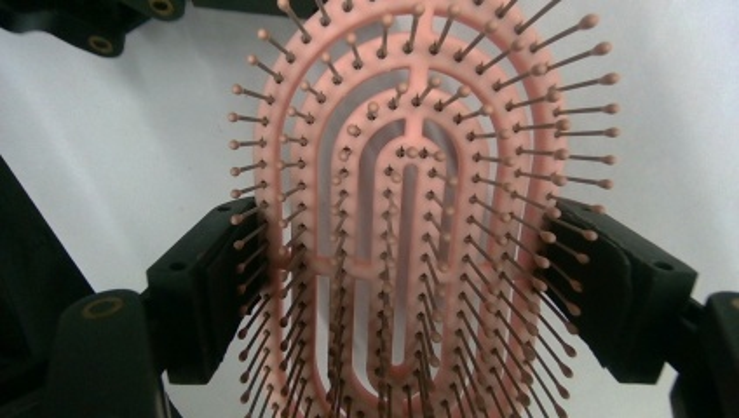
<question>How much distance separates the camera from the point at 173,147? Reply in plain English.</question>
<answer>About 0.119m.</answer>
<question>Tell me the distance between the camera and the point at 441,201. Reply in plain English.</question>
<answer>Roughly 0.080m.</answer>
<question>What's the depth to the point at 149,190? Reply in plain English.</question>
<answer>Estimated at 0.123m.</answer>
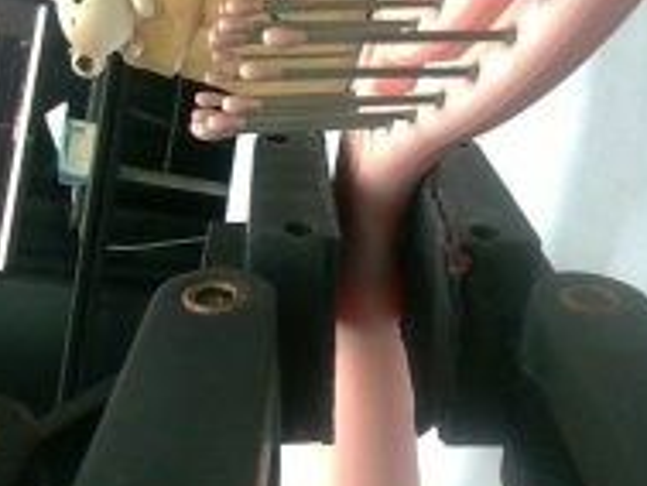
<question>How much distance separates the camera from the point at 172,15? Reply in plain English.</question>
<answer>About 0.235m.</answer>
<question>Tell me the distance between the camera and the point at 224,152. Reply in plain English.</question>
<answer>Roughly 1.748m.</answer>
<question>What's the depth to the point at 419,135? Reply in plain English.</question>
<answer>Estimated at 0.094m.</answer>
